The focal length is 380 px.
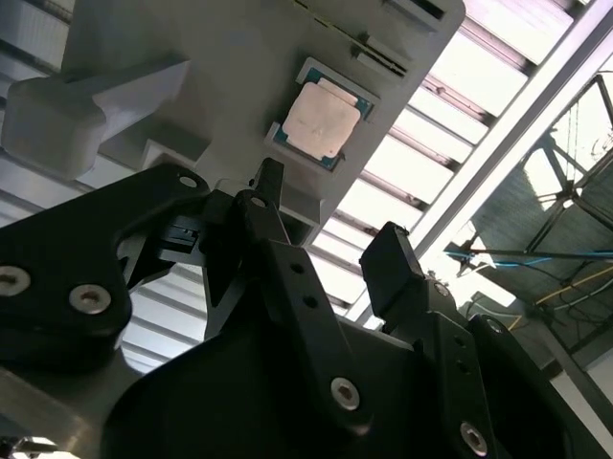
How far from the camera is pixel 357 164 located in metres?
0.283

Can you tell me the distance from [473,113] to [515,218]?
1.111m

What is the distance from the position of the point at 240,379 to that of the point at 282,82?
228 mm

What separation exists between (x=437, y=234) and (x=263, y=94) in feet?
0.594

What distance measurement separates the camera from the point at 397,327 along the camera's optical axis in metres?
0.113

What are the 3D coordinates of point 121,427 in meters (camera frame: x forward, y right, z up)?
(0.053, -0.026, -0.028)

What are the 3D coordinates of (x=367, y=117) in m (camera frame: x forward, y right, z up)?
(0.255, 0.042, 0.075)

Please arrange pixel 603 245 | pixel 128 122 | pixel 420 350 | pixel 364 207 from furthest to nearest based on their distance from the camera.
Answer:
pixel 603 245, pixel 364 207, pixel 128 122, pixel 420 350

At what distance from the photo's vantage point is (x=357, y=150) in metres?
0.277

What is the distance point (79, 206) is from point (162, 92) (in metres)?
0.175

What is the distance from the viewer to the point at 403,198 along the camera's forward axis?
0.305 m

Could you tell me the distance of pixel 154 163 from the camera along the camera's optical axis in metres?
0.260

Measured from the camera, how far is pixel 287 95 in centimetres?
26.0

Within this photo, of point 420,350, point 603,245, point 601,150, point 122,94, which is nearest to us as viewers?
point 420,350

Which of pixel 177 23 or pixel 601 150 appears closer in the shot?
pixel 177 23

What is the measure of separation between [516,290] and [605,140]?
1.816 ft

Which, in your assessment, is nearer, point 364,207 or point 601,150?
point 364,207

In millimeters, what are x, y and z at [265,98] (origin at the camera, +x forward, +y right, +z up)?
(262, -27, 89)

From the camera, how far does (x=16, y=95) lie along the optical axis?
0.129 m

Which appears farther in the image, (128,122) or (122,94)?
(128,122)

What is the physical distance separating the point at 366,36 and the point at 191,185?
189mm

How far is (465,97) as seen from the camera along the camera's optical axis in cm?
26.5

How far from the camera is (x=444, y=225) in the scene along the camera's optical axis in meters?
0.314
